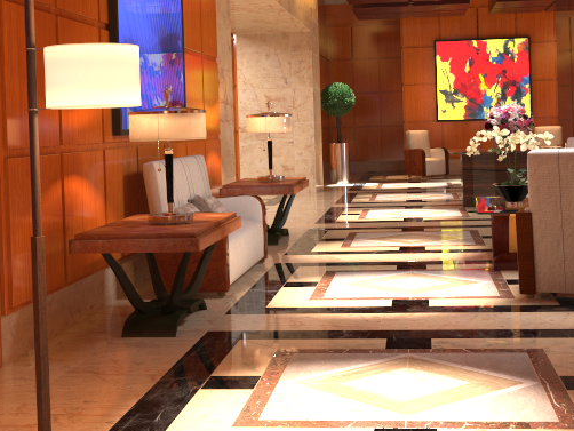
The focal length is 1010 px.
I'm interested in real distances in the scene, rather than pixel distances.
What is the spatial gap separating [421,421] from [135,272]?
3910 mm

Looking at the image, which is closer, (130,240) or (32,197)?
(32,197)

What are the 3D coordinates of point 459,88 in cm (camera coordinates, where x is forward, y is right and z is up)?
(2132, 364, 269)

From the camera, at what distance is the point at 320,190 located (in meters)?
17.8

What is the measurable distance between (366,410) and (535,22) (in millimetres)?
18255

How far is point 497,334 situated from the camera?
5.53 metres

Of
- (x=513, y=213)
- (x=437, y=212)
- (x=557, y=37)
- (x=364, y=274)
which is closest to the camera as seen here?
(x=513, y=213)

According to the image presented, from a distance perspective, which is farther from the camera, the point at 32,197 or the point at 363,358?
the point at 363,358

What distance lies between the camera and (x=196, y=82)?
945 centimetres

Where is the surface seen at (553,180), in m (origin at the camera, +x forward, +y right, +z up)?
(6.27, 1.65, 0.22)

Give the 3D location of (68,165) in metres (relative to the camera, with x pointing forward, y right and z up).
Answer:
(5.96, -1.29, 0.30)

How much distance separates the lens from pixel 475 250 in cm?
901

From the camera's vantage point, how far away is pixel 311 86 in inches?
673

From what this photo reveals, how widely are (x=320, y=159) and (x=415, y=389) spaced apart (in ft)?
45.4

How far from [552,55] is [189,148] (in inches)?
546

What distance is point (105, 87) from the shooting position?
10.1ft

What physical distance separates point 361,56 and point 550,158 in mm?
17826

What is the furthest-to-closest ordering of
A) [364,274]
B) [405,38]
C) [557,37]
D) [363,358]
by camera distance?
1. [557,37]
2. [405,38]
3. [364,274]
4. [363,358]

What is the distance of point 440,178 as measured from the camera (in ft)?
65.9

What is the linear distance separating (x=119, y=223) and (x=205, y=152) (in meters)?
3.79

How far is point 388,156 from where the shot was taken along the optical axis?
23.9m

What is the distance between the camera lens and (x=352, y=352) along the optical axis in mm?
5206
